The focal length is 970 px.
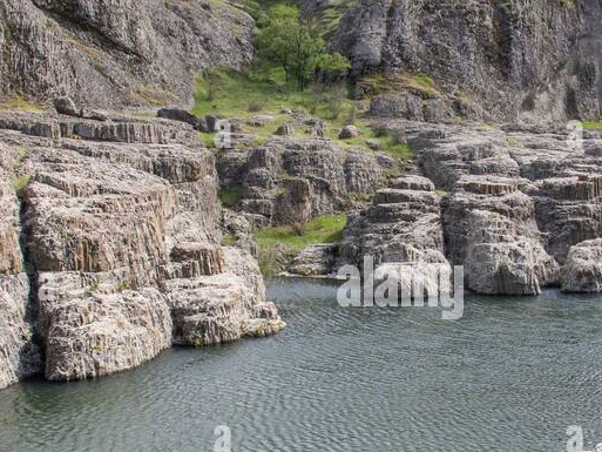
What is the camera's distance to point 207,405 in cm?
4506

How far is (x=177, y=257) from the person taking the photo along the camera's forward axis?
2418 inches

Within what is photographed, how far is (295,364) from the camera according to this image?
53.1 metres

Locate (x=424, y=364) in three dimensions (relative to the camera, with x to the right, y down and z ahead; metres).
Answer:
(6.88, 7.72, 53.35)

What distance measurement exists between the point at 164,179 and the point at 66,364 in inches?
1140

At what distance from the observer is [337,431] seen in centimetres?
4062

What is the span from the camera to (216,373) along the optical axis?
51.0m

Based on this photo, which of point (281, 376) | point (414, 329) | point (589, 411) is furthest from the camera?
point (414, 329)

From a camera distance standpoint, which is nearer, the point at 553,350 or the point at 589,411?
the point at 589,411

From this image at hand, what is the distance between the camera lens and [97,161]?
65730 mm

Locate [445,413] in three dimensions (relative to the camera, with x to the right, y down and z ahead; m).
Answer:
(6.54, 8.51, 43.04)

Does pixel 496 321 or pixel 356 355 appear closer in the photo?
pixel 356 355

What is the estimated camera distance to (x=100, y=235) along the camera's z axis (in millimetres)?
53909

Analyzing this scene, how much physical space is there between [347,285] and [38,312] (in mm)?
30451

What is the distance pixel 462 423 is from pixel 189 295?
22.3 m

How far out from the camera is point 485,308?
71.9 m

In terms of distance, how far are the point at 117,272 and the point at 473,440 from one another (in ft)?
81.0

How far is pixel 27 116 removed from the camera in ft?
269

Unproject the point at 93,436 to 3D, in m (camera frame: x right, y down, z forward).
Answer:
(-8.64, 8.81, 40.83)

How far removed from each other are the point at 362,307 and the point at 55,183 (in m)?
24.6

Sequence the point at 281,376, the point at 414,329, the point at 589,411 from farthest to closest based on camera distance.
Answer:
the point at 414,329 → the point at 281,376 → the point at 589,411

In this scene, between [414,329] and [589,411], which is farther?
[414,329]

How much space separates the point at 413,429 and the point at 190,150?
46493 mm
